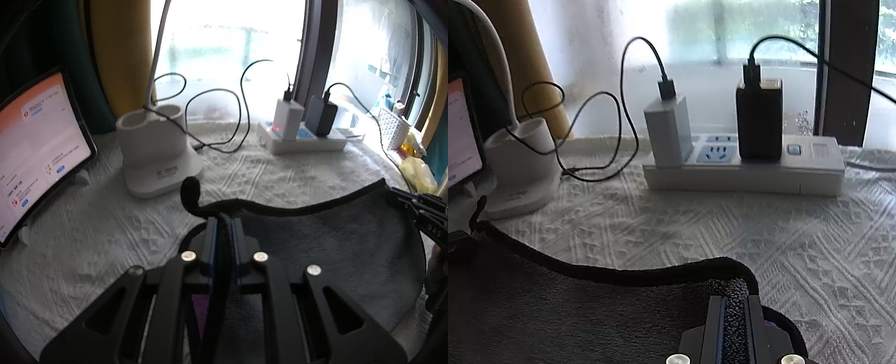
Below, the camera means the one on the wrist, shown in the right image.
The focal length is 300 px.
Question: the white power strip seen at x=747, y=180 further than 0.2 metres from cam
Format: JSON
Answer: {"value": true}

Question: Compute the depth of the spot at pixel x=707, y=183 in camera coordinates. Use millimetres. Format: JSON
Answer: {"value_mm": 271}

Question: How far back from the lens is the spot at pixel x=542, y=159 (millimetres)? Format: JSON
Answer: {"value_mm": 332}

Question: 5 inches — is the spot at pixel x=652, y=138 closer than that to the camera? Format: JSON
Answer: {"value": false}

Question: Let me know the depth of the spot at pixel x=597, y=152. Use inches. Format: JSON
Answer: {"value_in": 15.1}

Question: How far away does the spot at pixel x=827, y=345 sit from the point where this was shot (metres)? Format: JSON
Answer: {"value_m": 0.130}

